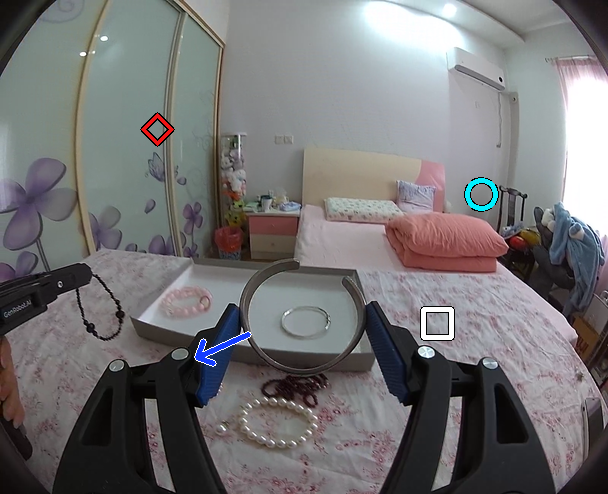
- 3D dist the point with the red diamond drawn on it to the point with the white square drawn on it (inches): 67.4
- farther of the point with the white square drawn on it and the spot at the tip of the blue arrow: point with the white square drawn on it
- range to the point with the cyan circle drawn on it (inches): 86.2
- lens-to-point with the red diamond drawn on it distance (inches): 46.5
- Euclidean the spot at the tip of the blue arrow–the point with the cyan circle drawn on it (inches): 123.0
